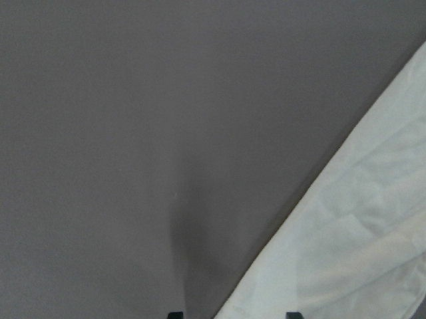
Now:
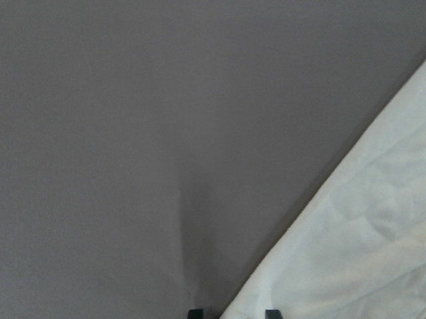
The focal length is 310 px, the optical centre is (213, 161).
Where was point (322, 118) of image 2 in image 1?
[309, 121]
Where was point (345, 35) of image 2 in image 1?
[328, 43]
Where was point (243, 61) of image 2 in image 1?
[233, 70]
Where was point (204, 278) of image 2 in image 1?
[200, 276]
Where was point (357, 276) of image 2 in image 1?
[348, 271]
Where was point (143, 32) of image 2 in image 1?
[138, 45]
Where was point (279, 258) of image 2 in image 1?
[272, 255]
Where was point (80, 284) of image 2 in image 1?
[83, 283]
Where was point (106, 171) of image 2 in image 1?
[106, 175]
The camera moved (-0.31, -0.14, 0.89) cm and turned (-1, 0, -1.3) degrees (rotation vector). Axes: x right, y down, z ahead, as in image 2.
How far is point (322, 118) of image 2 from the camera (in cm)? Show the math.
Match in image 1: (309, 121)
Lens distortion: small
With the camera's turn undone = (309, 121) rotated by (1, 0, 1.3) degrees = (310, 118)
Shift in x = 310 - 322 = -12 px
Pixels from centre = 310 - 213 = 97 px
Depth = (focal length * move right - pixels from centre * move ahead) / shift = (310 * (-0.31) - 97 * 0.89) / (-12) = (-96.1 - 86.33) / (-12) = -182.43 / (-12) = 15.2 cm
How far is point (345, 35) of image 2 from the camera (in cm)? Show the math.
Match in image 1: (328, 43)
Lens distortion: small
With the camera's turn undone = (328, 43) rotated by (1, 0, 1.3) degrees = (332, 39)
Shift in x = 332 - 345 = -13 px
Pixels from centre = 332 - 213 = 119 px
Depth = (focal length * move right - pixels from centre * move ahead) / shift = (310 * (-0.31) - 119 * 0.89) / (-13) = (-96.1 - 105.91) / (-13) = -202.01 / (-13) = 15.5 cm
